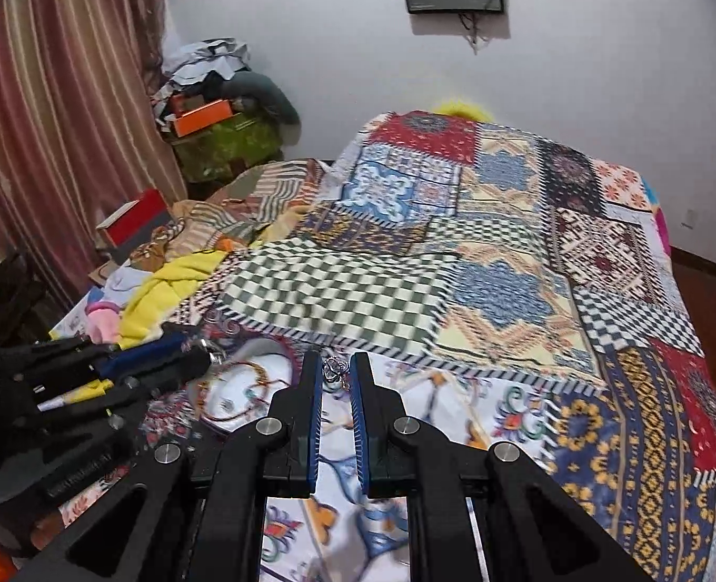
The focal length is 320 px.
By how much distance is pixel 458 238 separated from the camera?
1.494 feet

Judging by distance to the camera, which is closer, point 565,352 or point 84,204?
point 565,352

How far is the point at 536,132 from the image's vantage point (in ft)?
3.737

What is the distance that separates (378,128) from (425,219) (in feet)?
1.008

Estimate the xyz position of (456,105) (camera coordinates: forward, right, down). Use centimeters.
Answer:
(121.9, 45.1, -80.7)

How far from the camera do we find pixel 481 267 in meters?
0.382

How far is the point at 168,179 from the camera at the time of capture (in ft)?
5.046

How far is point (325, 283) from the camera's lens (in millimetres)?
355

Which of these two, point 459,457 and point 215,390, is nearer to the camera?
point 459,457

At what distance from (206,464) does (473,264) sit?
37.4 cm

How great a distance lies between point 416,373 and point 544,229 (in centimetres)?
41.2

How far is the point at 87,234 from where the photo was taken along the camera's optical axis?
4.107 ft

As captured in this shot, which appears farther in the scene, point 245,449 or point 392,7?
point 392,7

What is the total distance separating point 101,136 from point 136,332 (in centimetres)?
151.3

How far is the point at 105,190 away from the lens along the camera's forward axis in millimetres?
1292

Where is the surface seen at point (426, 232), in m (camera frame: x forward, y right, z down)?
(0.506, 0.110, -0.092)

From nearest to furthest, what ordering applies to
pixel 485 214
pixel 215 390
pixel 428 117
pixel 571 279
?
pixel 215 390
pixel 571 279
pixel 485 214
pixel 428 117

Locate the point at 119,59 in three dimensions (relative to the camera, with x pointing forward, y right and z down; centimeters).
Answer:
(105.4, -125.1, -125.8)

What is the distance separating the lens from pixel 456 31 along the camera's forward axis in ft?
3.175

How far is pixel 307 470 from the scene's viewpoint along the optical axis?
0.068 metres

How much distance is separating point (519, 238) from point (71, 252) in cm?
185.7

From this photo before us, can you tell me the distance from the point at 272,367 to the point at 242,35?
1.843m

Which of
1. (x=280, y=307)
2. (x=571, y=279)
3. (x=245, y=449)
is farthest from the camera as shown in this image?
(x=571, y=279)
